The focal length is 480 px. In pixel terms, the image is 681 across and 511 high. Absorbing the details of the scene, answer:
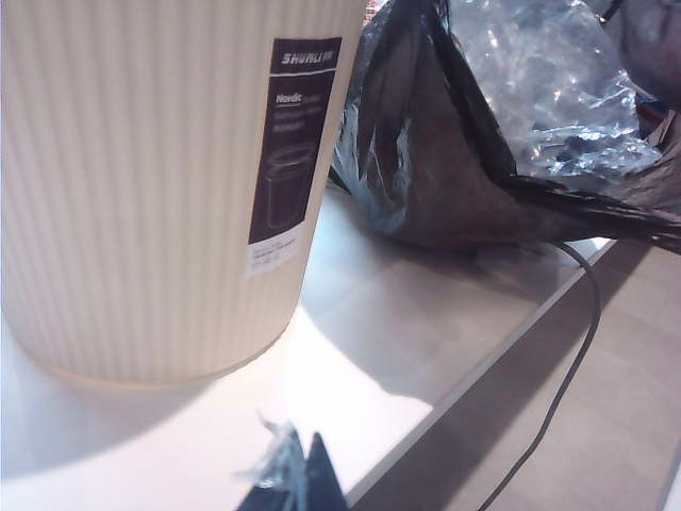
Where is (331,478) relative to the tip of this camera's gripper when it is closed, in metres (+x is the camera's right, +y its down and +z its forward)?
(0.000, 0.076, 0.155)

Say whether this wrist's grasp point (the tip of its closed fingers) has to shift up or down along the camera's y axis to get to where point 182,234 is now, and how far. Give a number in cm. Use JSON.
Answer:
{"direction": "up", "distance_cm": 4.8}

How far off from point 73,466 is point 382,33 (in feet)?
1.02

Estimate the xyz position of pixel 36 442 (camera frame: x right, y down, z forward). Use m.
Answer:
(-0.155, 0.092, 0.239)

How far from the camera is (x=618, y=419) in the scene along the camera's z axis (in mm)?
1428

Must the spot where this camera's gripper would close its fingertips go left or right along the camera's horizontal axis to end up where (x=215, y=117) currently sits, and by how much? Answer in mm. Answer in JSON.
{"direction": "left", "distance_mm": 44}

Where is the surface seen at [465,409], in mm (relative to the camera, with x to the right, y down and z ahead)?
(328, 431, 1369)

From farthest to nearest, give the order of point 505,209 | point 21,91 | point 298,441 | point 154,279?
point 505,209, point 298,441, point 154,279, point 21,91

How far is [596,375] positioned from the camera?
157.9 centimetres

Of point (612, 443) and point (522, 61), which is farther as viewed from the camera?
point (612, 443)

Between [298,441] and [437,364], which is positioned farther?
[437,364]

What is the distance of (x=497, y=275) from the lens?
44.2cm

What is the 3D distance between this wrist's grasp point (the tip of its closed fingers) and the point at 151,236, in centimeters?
15.2

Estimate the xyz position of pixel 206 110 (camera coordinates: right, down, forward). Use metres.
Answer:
(-0.056, -0.058, 0.190)

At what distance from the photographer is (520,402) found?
4.682 feet

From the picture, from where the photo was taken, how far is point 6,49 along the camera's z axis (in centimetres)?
16.5

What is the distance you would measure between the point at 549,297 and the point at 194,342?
0.31 meters

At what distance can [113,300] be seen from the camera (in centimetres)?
23.4

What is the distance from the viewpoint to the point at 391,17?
31.6cm

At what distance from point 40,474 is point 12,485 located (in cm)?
1.2

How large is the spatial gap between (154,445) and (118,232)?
114 millimetres

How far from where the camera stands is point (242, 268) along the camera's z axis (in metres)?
0.25

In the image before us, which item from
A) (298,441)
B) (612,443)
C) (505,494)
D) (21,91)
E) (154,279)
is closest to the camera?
(21,91)

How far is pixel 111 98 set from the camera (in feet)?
0.58

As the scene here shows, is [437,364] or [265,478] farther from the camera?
[437,364]

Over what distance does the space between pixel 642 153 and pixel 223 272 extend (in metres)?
0.24

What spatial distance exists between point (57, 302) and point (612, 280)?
2284mm
